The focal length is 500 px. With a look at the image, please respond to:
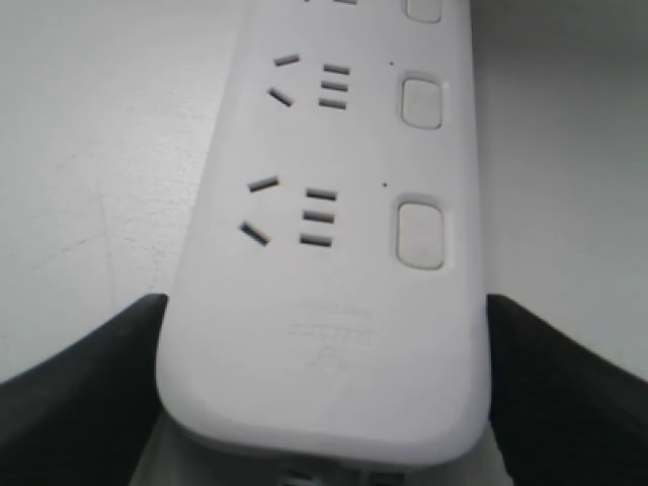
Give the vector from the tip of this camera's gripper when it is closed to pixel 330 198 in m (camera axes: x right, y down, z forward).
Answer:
(0.000, -0.037, 0.002)

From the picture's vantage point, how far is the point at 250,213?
116 millimetres

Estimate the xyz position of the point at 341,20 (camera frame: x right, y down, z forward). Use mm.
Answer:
(6, -59, 149)

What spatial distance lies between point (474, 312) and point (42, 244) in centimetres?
11.6

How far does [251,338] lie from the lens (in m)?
0.102

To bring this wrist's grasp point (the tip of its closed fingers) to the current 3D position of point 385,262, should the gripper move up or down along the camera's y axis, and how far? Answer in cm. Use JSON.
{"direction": "up", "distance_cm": 2.2}

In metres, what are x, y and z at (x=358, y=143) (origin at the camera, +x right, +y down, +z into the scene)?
(0.010, -0.020, 0.130)

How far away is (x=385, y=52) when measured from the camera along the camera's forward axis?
0.146 meters

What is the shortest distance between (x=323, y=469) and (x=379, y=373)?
0.024m

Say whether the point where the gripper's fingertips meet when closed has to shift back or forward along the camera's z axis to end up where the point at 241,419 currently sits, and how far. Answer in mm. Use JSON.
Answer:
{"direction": "back", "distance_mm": 24}

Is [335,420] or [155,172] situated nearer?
[335,420]

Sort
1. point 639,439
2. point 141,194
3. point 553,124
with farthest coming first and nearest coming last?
point 553,124 > point 141,194 > point 639,439

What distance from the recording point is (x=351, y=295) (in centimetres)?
10.9

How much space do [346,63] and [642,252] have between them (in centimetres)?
11.1

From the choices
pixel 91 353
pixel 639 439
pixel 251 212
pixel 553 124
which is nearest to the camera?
pixel 639 439

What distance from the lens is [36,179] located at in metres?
0.147

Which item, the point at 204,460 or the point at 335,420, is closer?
the point at 335,420

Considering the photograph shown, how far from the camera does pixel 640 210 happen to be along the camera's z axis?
0.167 meters

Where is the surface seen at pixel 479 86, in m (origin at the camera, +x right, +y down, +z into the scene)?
(0.057, -0.049, 0.182)

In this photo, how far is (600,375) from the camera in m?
0.081

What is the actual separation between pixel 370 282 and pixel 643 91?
15.3cm

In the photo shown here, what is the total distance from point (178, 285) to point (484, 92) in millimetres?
131

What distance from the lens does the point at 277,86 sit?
0.446 ft

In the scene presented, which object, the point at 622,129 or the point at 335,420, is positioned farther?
the point at 622,129

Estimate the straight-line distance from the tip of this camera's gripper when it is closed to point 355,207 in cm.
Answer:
3.6

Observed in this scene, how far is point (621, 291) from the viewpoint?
153 millimetres

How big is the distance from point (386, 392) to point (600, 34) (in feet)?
0.593
